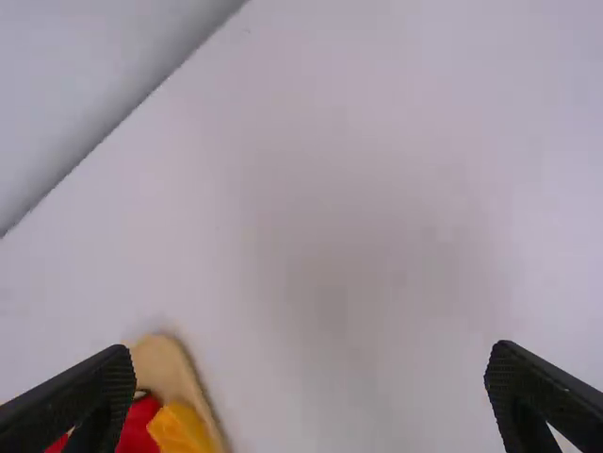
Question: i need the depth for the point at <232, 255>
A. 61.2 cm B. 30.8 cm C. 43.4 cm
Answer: B. 30.8 cm

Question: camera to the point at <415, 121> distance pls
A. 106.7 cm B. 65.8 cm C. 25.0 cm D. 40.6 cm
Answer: C. 25.0 cm

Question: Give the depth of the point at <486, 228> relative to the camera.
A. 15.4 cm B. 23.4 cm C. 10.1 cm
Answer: B. 23.4 cm

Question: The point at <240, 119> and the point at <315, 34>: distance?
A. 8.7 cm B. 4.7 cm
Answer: A. 8.7 cm

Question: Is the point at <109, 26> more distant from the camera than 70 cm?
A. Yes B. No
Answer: B. No

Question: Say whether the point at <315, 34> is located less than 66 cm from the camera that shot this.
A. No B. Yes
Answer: B. Yes

